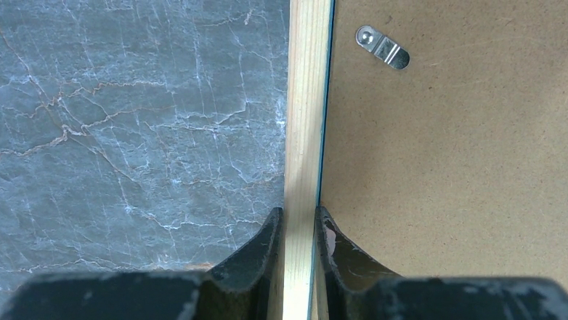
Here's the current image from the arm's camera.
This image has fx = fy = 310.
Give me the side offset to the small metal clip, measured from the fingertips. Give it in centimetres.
right: 3.1cm
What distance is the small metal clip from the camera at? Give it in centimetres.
12.7cm
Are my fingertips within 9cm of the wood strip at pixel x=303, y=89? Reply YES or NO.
YES
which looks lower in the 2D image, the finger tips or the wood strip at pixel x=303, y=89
the finger tips
